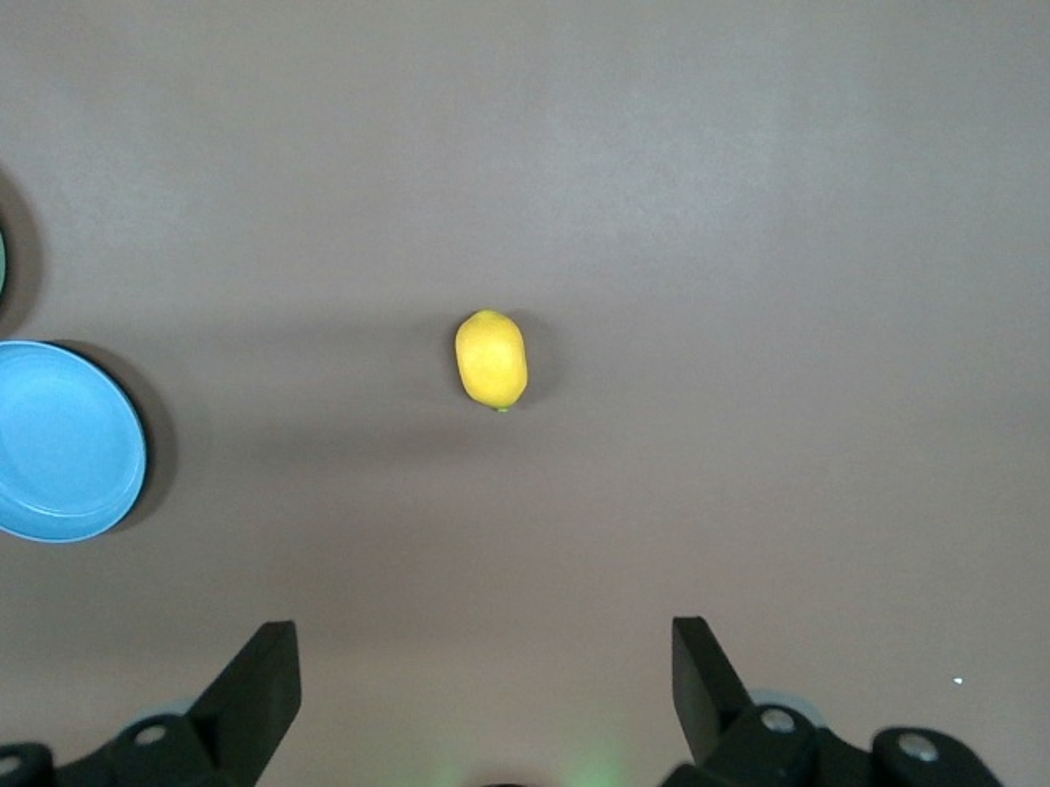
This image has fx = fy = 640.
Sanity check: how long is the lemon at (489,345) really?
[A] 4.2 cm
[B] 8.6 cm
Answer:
B
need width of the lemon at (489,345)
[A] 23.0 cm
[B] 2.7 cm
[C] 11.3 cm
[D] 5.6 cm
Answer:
D
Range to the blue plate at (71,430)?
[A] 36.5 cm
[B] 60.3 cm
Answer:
B
